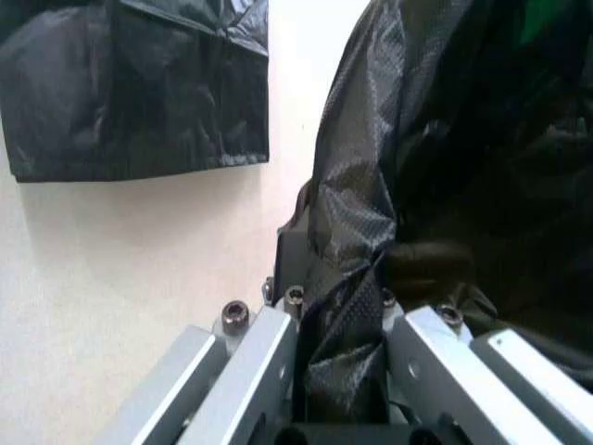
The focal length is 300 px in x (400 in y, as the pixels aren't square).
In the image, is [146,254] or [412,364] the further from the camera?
[146,254]

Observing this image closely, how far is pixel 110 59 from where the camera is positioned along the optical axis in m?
0.26

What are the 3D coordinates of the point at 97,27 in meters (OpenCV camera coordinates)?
(-0.170, -0.128, 0.257)

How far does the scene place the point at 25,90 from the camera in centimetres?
26.0

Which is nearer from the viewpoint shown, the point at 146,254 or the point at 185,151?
the point at 185,151

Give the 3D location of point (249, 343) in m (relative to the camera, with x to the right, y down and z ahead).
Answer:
(-0.012, 0.023, 0.079)

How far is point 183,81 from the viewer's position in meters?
0.32

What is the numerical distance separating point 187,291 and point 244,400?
0.41 meters

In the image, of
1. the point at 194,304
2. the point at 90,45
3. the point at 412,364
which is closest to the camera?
the point at 412,364

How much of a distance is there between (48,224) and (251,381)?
0.36m

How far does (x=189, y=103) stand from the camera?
0.33 m

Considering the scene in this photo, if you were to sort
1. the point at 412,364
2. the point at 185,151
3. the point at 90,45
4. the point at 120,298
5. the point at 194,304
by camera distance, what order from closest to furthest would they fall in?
the point at 412,364 → the point at 90,45 → the point at 185,151 → the point at 120,298 → the point at 194,304

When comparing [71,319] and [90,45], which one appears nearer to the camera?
[90,45]

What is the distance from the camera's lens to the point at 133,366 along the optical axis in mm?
419

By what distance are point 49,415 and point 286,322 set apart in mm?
436

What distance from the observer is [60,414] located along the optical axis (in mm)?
371

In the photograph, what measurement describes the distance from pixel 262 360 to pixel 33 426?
17.40 inches

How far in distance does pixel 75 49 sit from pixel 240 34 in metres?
0.18

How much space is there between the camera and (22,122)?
0.27m

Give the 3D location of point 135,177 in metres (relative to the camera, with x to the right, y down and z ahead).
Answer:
(-0.157, -0.035, 0.295)

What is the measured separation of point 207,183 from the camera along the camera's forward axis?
430mm

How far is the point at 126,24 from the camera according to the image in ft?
0.88

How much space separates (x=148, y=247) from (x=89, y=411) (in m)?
0.18
